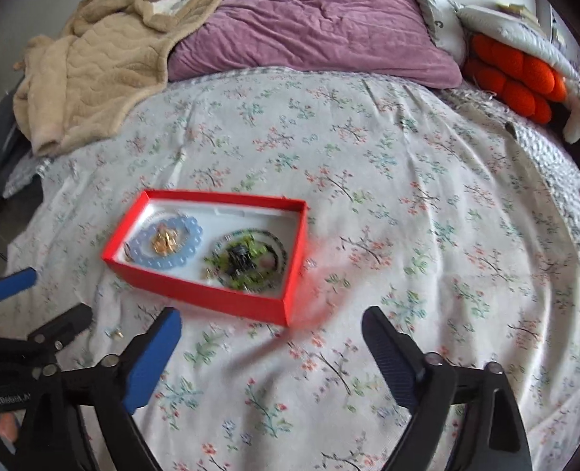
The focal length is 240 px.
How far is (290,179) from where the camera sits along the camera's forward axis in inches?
12.29

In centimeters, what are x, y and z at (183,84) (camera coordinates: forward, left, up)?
(49.1, 26.2, 38.7)

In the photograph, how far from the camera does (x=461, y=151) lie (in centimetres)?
32.5

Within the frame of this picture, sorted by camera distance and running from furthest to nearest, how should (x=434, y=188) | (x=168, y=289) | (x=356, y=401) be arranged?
(x=434, y=188), (x=168, y=289), (x=356, y=401)

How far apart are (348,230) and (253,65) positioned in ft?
1.762

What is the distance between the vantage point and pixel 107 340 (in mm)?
193

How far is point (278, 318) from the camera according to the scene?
0.194 m

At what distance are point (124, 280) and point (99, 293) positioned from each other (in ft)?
0.128

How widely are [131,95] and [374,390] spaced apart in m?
0.763

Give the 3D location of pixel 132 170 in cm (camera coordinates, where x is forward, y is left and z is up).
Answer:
(35.4, 27.4, 11.8)

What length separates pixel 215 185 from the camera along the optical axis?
31.6cm

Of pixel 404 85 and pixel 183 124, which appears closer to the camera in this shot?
pixel 183 124

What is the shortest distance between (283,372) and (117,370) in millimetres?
153

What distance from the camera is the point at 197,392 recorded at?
0.176 m

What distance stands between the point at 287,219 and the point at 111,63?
2.517ft

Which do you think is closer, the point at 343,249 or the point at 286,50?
the point at 343,249

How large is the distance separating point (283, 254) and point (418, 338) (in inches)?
5.90

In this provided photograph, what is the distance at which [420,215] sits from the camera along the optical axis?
0.271 m

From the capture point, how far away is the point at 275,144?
0.357 m

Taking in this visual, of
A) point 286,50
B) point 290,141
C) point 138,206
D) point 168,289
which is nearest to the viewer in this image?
point 168,289

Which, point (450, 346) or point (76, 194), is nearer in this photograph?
point (450, 346)

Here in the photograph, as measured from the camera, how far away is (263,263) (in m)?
0.206

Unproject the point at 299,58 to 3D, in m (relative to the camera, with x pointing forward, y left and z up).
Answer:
(0.517, -0.032, 0.463)
